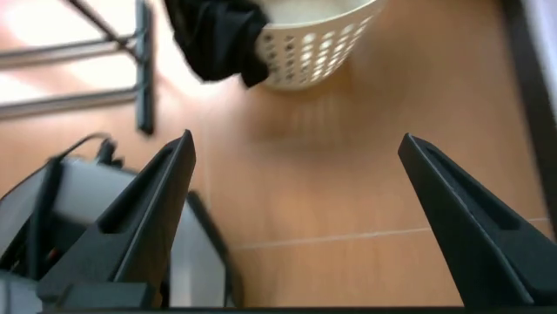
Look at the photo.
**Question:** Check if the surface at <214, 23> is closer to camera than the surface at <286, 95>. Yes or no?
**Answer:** yes

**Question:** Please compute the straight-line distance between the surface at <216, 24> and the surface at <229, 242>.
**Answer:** 51.5 cm

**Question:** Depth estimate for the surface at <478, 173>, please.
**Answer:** 70.6 cm

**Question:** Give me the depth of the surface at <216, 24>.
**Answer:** 44.6 cm

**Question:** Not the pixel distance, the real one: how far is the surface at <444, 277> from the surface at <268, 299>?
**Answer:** 42.9 cm

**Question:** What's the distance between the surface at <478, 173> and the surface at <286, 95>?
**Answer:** 52.9 cm

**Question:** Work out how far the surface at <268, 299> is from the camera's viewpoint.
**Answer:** 69.8 cm

